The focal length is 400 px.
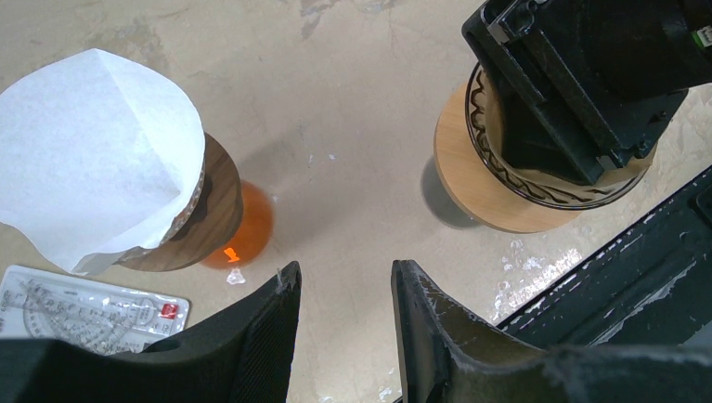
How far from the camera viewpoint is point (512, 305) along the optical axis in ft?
1.26

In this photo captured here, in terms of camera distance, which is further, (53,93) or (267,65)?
(267,65)

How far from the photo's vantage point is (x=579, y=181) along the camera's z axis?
195 millimetres

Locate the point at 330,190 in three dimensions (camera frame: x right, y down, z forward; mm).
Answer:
(-25, -11, 408)

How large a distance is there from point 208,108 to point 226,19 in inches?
4.22

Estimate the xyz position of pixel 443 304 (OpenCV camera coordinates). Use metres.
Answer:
(0.023, 0.027, 0.102)

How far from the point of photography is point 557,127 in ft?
0.59

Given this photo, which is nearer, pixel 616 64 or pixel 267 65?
pixel 616 64

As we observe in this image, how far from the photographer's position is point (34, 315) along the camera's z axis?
0.38m

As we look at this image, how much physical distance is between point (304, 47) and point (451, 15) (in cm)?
17.2

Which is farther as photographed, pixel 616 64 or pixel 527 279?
pixel 527 279

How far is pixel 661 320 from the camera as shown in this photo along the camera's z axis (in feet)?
1.22

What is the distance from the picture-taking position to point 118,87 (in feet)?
0.68

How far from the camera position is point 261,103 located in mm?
427

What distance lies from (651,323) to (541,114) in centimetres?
32.3

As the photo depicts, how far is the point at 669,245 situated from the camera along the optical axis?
15.39 inches

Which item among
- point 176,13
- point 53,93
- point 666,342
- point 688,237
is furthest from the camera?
point 176,13

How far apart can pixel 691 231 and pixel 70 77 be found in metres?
0.53

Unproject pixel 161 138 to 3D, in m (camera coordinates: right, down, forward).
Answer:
(-0.099, -0.032, 0.208)

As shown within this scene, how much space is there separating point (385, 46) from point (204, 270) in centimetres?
30.2

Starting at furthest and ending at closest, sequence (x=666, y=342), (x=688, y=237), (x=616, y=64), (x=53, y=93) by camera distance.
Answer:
(x=688, y=237) → (x=666, y=342) → (x=53, y=93) → (x=616, y=64)

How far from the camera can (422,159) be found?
0.41 metres
